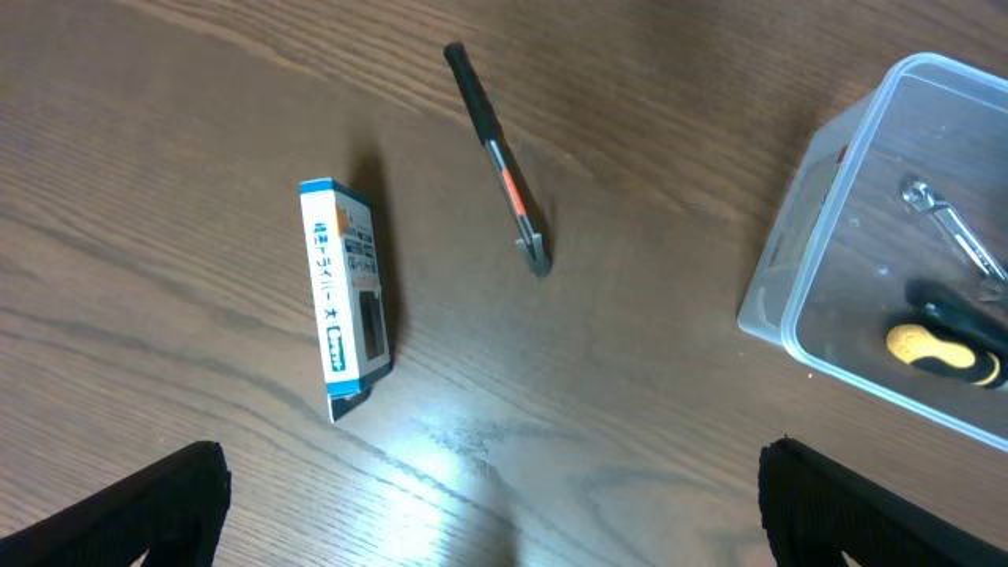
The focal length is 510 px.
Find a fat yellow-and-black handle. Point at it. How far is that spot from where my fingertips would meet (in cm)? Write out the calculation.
Where the fingertips would meet: at (502, 465), depth ≈ 9.5 cm
Fat yellow-and-black handle: at (936, 352), depth ≈ 34.4 cm
Ahead = object depth − fingertip depth = 34.4 − 9.5 = 24.9 cm
Right of the fingertips ≈ 29.3 cm
Down from the fingertips ≈ 1.3 cm
Distance = √(ahead² + right² + down²) = √(24.9² + 29.3² + 1.3²) = 38.5 cm
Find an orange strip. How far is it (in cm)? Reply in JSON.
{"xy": [509, 181], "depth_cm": 36.8}
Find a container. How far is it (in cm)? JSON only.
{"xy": [856, 244], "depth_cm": 37.4}
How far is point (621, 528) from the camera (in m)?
0.379
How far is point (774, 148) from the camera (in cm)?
37.8
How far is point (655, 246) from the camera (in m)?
0.380
